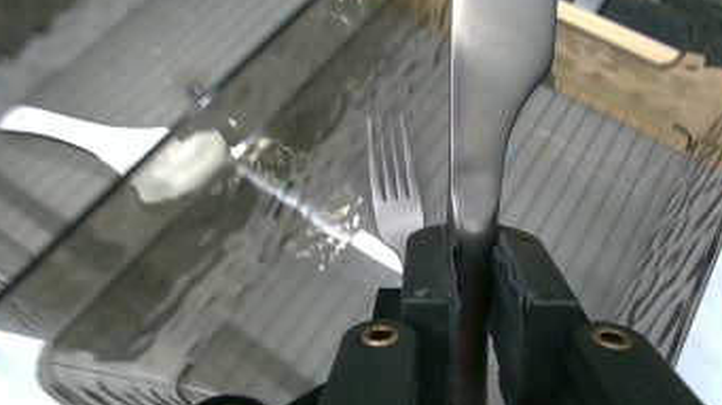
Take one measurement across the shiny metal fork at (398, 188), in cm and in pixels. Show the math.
Physical size ≈ 2.2 cm
Endpoints: (373, 193), (417, 185)
Apparent size = √((417 − 373)² + (193 − 185)²) = 45 px
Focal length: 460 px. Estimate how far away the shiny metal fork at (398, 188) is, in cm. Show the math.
Depth = focal length × physical size / apparent size = 460 × 2.2 / 45 = 22.5 cm
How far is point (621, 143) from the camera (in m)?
0.249
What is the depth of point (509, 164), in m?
0.241
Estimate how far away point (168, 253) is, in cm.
15.0
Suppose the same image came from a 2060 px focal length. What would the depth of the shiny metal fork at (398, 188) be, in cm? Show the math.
Depth = focal length × physical size / apparent size = 2060 × 2.2 / 45 = 100.7 cm
